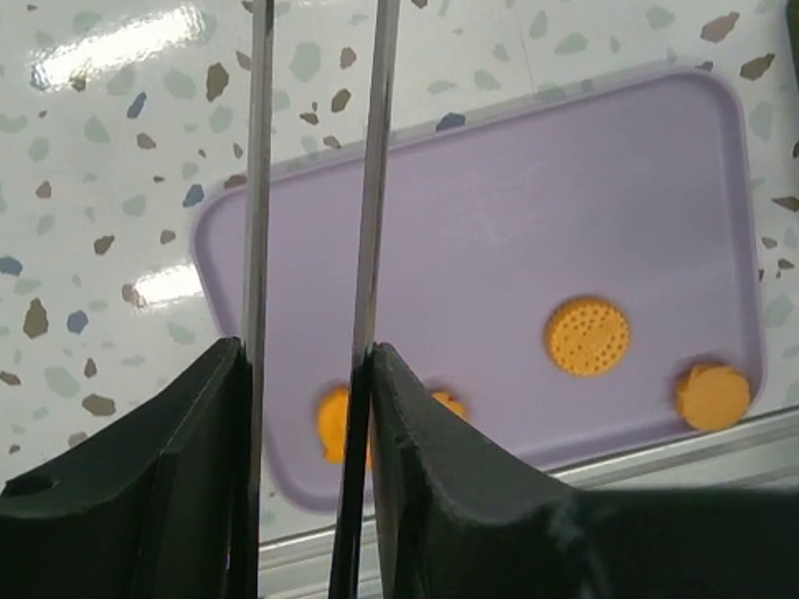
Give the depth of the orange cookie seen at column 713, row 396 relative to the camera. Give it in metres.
roughly 0.380 m
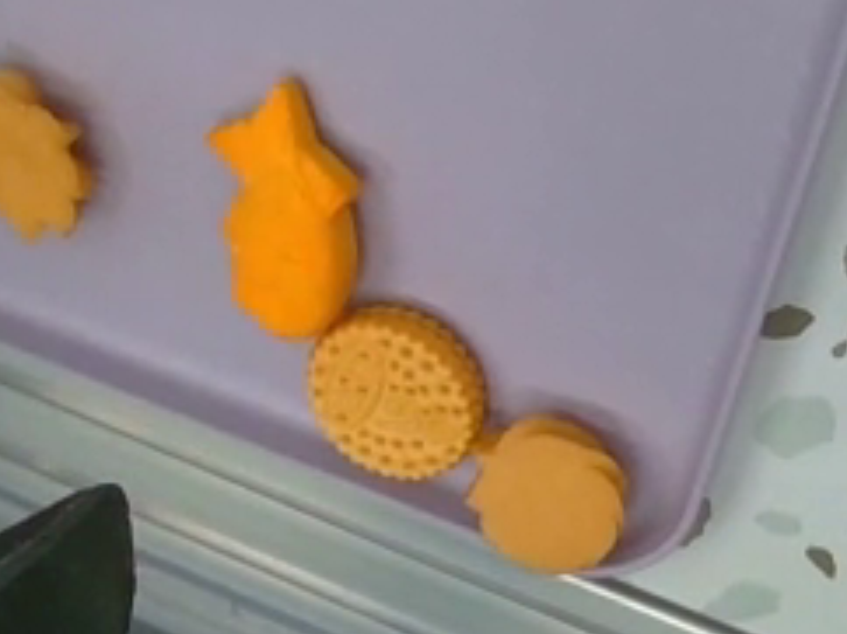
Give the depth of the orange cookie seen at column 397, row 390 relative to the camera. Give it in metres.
roughly 0.347 m
